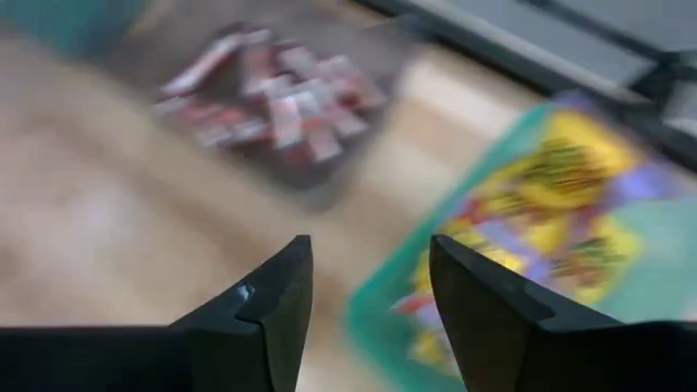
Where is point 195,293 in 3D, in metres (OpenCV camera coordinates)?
(-0.106, 0.070, 0.251)

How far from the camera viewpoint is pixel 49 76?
310mm

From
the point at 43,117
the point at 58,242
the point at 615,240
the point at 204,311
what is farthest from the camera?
the point at 43,117

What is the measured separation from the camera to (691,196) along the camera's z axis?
0.252 metres

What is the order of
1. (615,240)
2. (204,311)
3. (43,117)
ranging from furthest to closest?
1. (43,117)
2. (615,240)
3. (204,311)

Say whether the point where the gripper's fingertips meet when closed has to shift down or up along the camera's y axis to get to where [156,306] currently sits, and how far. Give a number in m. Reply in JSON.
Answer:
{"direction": "down", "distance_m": 0.060}

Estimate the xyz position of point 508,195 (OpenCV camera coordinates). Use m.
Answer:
(0.102, 0.000, 0.221)

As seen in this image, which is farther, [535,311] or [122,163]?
[122,163]

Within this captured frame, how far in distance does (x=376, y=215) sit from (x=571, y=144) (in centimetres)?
13.2

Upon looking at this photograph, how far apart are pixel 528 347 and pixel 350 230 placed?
20.3cm

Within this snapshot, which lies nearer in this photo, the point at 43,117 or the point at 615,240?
the point at 615,240

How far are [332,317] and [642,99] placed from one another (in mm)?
283

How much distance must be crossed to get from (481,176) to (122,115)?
29.2 centimetres

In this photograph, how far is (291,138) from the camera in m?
0.271

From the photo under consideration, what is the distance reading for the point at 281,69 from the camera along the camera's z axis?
0.290 m

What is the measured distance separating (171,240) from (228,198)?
0.051 m

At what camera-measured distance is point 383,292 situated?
246 millimetres

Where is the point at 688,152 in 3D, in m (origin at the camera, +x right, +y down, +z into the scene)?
(0.248, -0.030, 0.254)

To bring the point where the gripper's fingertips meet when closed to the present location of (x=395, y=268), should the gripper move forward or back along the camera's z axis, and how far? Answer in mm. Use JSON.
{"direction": "forward", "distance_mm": 141}

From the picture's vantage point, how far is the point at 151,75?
308 mm

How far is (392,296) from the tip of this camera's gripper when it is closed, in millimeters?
147

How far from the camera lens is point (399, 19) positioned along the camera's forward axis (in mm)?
304

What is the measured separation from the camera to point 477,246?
0.214m

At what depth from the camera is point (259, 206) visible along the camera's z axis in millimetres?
269

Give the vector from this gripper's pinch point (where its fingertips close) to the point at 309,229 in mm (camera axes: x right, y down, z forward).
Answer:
(-37, 7, 154)

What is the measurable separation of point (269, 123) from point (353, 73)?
0.260ft

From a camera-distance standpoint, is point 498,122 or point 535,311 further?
point 498,122
